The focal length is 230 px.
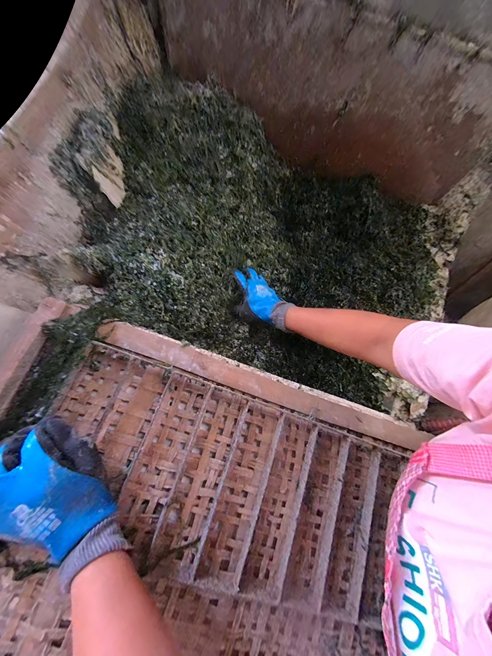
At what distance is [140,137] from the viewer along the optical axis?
53.6cm

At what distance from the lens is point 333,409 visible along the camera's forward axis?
40.5 cm

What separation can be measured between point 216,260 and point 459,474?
1.571ft

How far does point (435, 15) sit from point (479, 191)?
0.408 metres

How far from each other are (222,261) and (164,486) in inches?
16.41

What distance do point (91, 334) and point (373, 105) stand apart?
2.499 feet

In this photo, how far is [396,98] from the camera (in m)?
0.520

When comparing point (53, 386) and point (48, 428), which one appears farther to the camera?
point (53, 386)

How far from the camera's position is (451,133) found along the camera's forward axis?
523mm

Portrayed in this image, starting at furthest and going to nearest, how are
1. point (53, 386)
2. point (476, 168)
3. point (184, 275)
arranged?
point (476, 168) > point (184, 275) > point (53, 386)

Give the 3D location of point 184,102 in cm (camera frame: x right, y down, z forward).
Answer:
(-14.2, -51.6, 53.1)

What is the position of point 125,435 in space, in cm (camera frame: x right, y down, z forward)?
(-16.7, 14.9, 32.0)

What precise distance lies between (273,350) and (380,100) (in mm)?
622

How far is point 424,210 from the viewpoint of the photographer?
0.666m

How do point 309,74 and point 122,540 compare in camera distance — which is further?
point 309,74

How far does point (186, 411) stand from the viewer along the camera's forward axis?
0.352m

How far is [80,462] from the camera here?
263 millimetres

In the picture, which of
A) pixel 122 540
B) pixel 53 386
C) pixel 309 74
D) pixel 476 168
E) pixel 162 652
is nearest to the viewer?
pixel 162 652

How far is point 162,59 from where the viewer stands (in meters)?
0.576

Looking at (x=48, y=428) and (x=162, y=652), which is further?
(x=48, y=428)

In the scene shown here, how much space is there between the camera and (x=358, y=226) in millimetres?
559

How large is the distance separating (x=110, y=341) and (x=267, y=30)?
0.704 metres

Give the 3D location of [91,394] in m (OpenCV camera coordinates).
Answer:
(-0.219, 0.094, 0.329)
